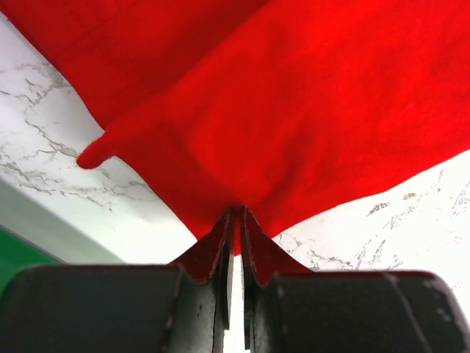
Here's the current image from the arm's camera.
### how far ahead of the gripper tips is the red fabric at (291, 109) along its axis
Answer in mm. Roughly is fine.
Looks like 21 millimeters.

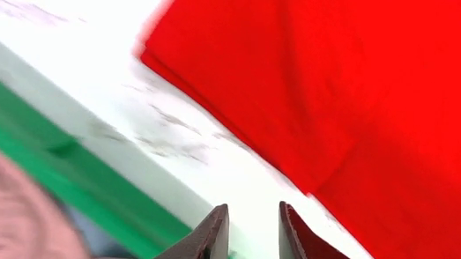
### how far ahead of the gripper tips is the red cloth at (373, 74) along its axis
Answer in mm. Roughly is fine.
Looks like 88 millimeters.

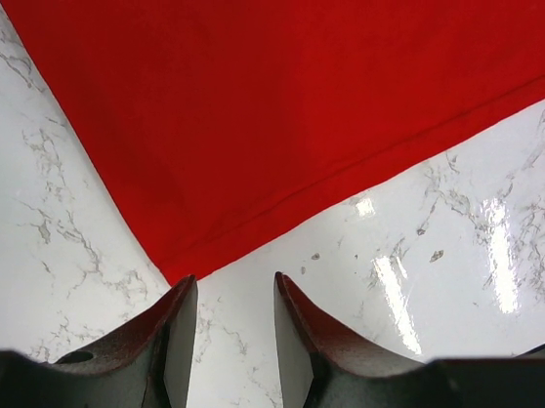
### how far ahead of the gripper tips is the red cloth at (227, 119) along its axis
Answer in mm. Roughly is fine.
Looks like 88 millimeters.

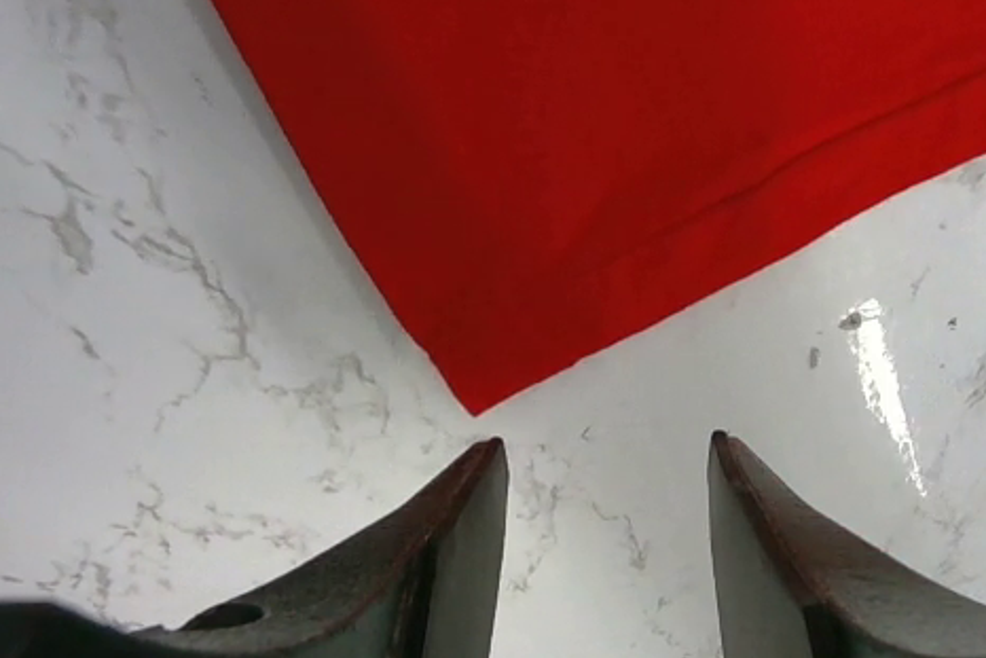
### how far ahead of the gripper tips is the red cloth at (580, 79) along its axis
Answer in mm. Roughly is fine.
Looks like 49 millimeters.

